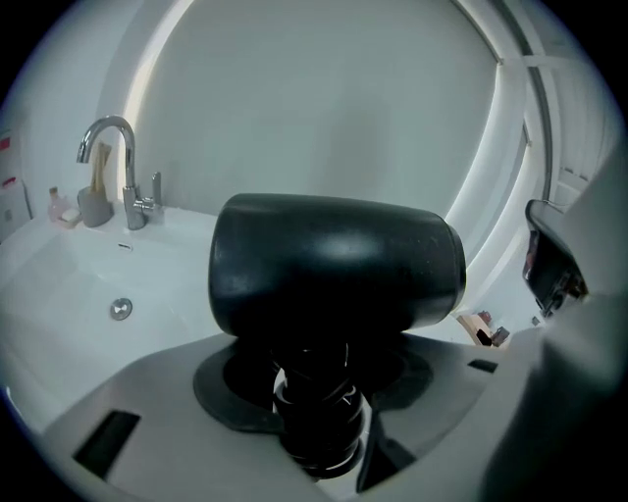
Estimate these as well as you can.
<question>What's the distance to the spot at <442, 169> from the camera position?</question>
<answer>Its depth is about 56.0 cm.</answer>
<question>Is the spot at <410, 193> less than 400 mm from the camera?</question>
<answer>no</answer>
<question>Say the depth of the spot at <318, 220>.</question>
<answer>Roughly 7.3 cm from the viewpoint.</answer>
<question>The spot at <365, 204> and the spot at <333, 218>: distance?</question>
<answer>I get 2.6 cm.</answer>
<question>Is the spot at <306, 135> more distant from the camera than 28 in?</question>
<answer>no</answer>
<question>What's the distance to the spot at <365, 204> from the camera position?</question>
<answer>The depth is 8.5 cm.</answer>
